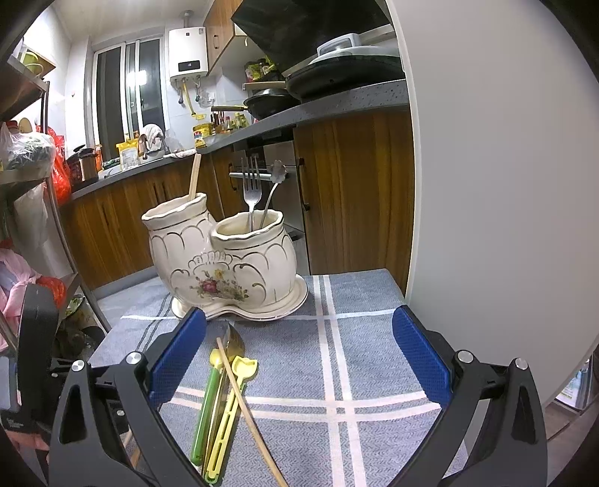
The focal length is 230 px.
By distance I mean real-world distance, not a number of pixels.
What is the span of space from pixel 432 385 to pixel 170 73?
2242mm

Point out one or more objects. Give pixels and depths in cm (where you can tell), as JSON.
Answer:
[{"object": "window", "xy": [127, 98]}, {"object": "grey countertop", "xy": [337, 107], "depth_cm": 39.3}]

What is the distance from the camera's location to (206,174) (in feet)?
4.78

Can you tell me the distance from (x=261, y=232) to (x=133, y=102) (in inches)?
91.77

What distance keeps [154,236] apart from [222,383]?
0.551 feet

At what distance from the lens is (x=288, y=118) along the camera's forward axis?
53.9cm

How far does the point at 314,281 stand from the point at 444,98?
29.0 cm

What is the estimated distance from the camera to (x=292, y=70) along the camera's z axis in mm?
1172

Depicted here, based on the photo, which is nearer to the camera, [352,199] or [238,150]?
[352,199]

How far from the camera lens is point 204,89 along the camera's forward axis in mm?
1629

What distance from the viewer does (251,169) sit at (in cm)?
90.2

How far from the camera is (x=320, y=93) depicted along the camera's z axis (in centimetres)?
42.4

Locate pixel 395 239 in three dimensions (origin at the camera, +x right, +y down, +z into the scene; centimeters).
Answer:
(19.6, -1.3, 42.7)

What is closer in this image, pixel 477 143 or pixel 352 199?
pixel 477 143

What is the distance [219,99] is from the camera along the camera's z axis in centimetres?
167.7

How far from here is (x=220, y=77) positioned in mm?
1542

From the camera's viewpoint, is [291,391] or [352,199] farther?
[352,199]

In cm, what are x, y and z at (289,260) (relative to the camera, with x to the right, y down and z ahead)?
(-0.8, 1.6, 24.4)
